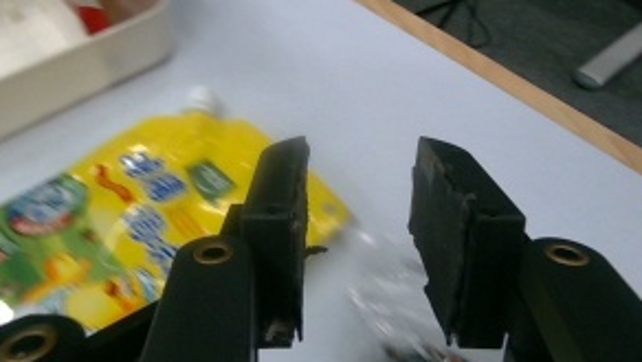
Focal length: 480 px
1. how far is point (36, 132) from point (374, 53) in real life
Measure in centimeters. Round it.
Approximately 25 centimeters
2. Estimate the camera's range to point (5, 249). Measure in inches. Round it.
Approximately 9 inches
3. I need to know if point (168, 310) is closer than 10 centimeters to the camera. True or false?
True
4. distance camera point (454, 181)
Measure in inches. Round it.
Approximately 3 inches
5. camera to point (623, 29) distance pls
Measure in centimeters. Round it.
Approximately 143 centimeters
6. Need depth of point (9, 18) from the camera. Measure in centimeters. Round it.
Approximately 38 centimeters
